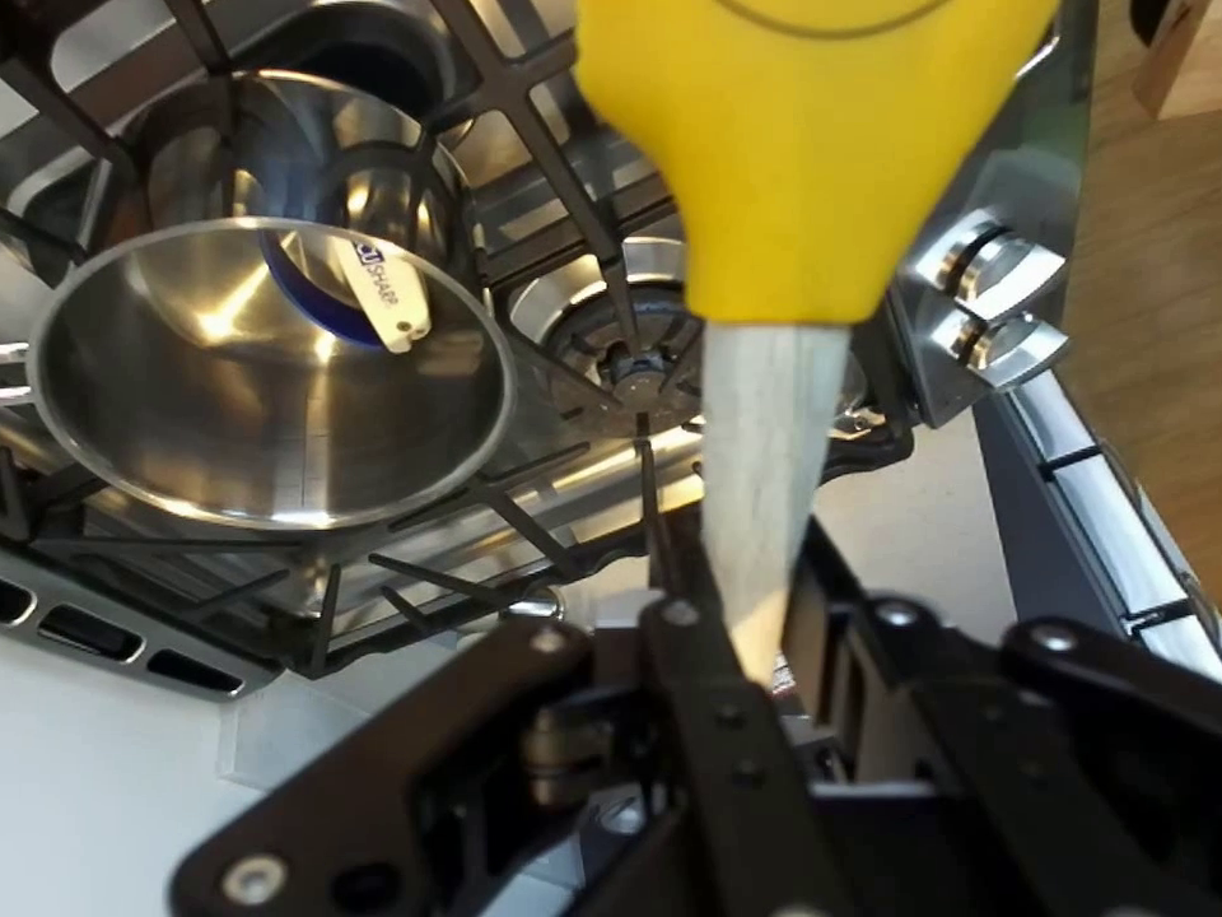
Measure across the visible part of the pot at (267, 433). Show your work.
True size: about 15.4 cm
Opposite edges: (106, 481), (180, 89)
Apparent size = sqrt((180 - 106)^2 + (481 - 89)^2) = 399 px
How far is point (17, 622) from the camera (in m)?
0.601
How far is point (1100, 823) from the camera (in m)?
0.078
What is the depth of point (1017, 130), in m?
0.482
